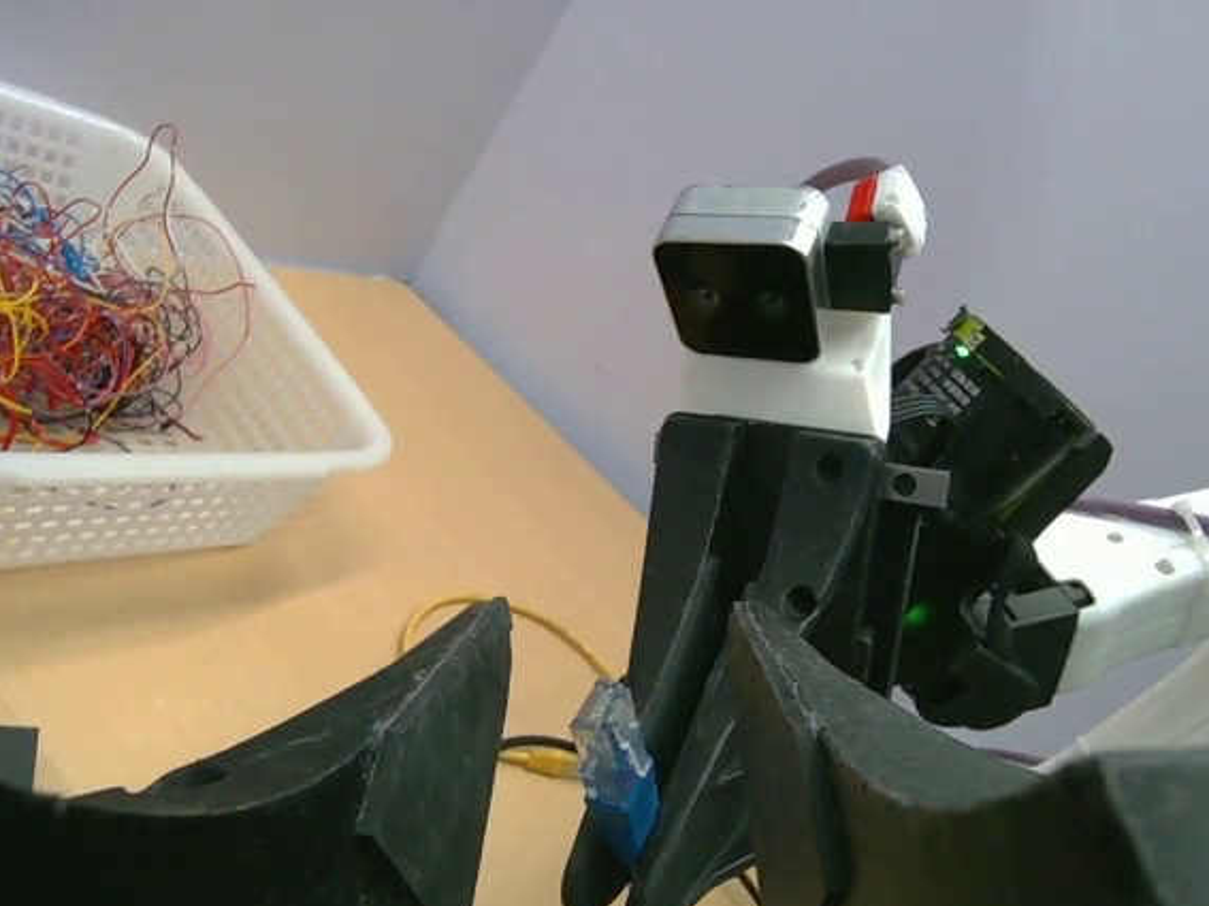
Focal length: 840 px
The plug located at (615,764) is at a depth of 15 centimeters.
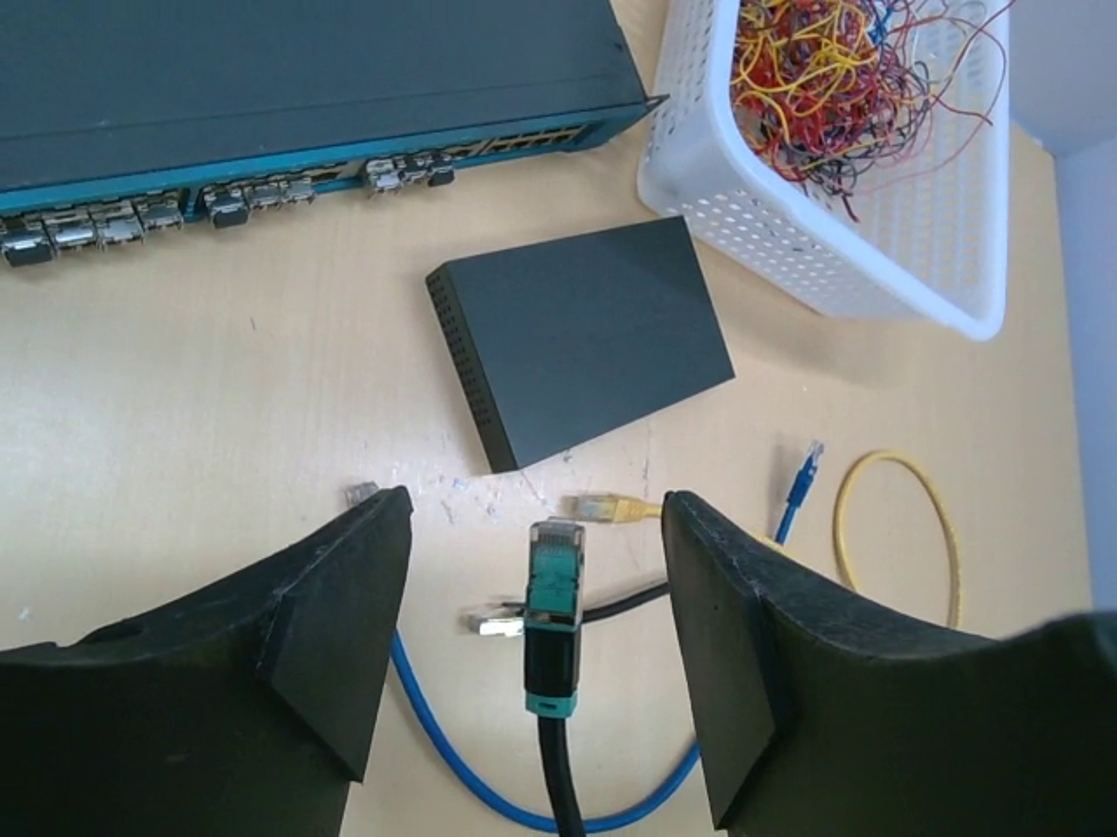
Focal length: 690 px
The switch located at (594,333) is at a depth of 34 centimeters.
